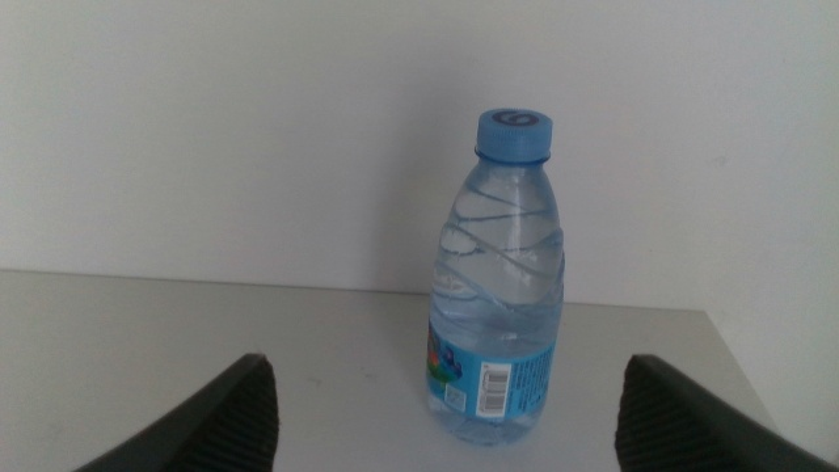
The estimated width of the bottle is 63 millimeters.
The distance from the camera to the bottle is 274 millimeters.
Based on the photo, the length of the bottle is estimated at 171 millimeters.
